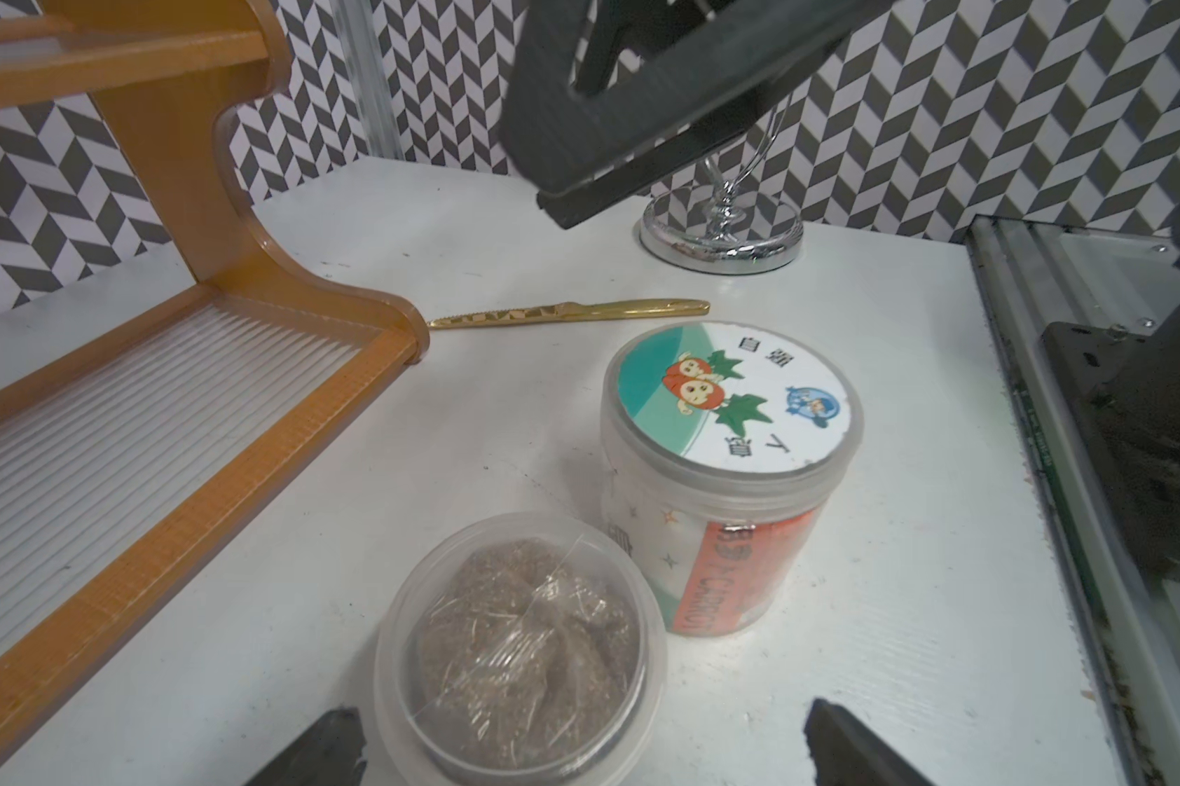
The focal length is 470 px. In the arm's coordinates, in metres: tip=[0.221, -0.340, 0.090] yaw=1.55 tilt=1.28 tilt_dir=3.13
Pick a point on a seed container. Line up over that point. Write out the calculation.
Seed container: at (520, 659)
Spot straight below the gripper: (556, 746)
Gap right in the image ≈ -0.008 m
Gap up in the image ≈ 0.018 m
Image right, in the arm's axes = (cos(yaw), sin(yaw)) = (cos(1.55), sin(1.55)) = (0.021, 1.000)
Image up, in the arm's axes = (-sin(yaw), cos(yaw)) = (-1.000, 0.021)
Move = gap right × image right + gap up × image up = -0.008 × (0.021, 1.000) + 0.018 × (-1.000, 0.021) = (-0.018, -0.008) m
New position = tip + move = (0.221, -0.340) + (-0.018, -0.008) = (0.203, -0.348) m
Distance to move = √((-0.018)² + (-0.008)²) = 0.01970 m
Lined up before moving (within 0.02 m)? 0.01970 < 0.02, so yes
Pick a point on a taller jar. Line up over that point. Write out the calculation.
Taller jar: at (728, 466)
Spot straight below the gripper: (556, 746)
Gap right in the image ≈ 0.052 m
Gap up in the image ≈ 0.061 m
Image right, in the arm's axes = (cos(yaw), sin(yaw)) = (cos(1.55), sin(1.55)) = (0.021, 1.000)
Image up, in the arm's axes = (-sin(yaw), cos(yaw)) = (-1.000, 0.021)
Move = gap right × image right + gap up × image up = 0.052 × (0.021, 1.000) + 0.061 × (-1.000, 0.021) = (-0.060, 0.053) m
New position = tip + move = (0.221, -0.340) + (-0.060, 0.053) = (0.161, -0.287) m
Distance to move = √((-0.060)² + 0.053²) = 0.080 m
Lined up before moving (within 0.02 m)? 0.080 ≥ 0.02, so no
